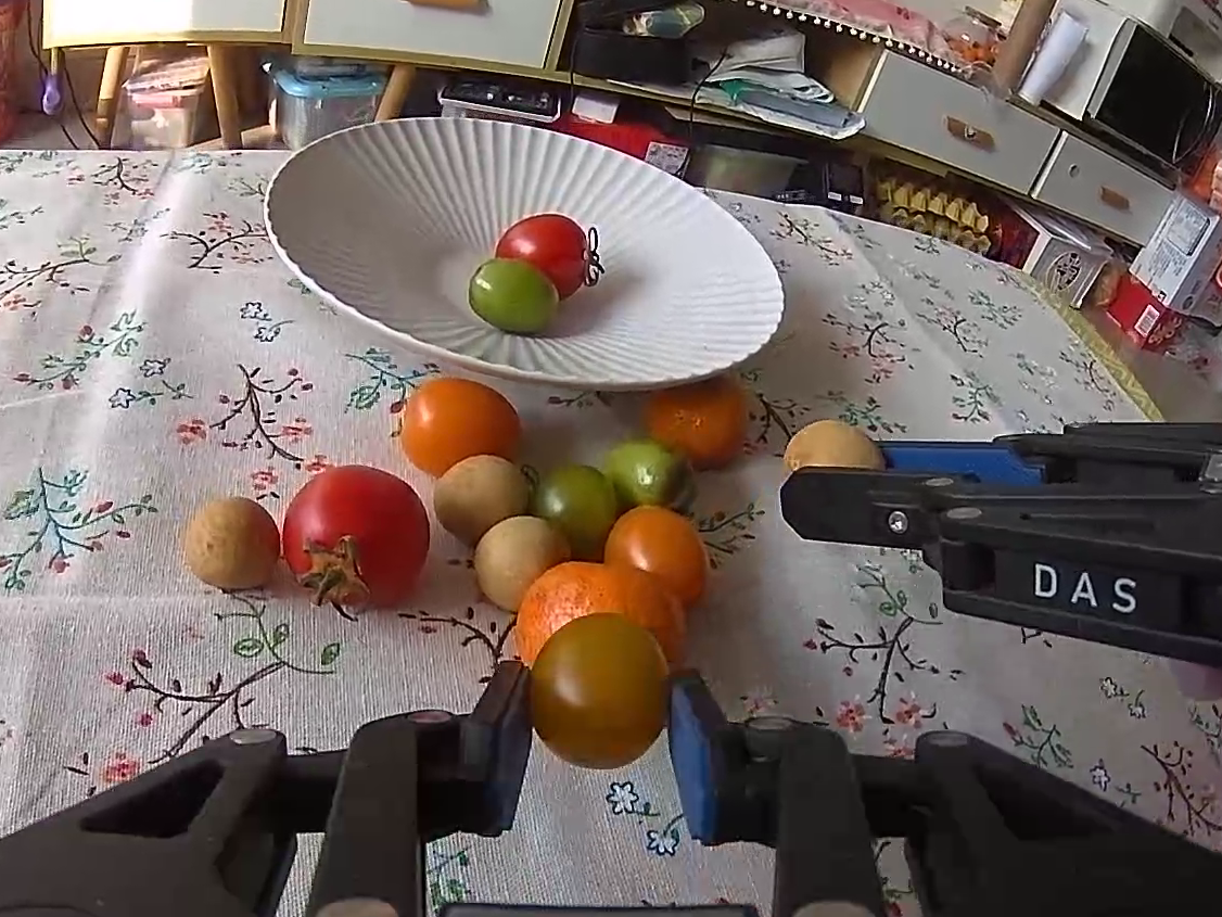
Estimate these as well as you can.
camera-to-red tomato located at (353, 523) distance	8 inches
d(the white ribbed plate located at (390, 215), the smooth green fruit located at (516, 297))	3 inches
